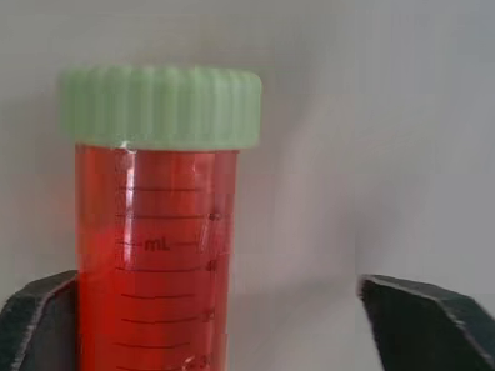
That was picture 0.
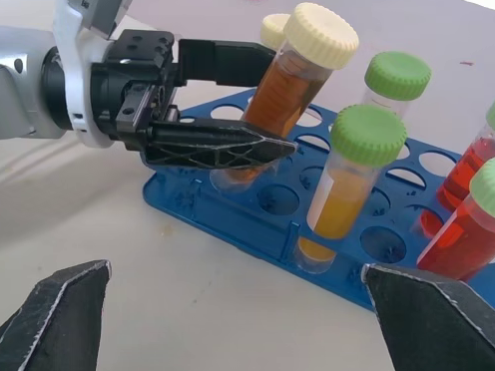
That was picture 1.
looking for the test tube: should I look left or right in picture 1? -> Right
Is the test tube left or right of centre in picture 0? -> Left
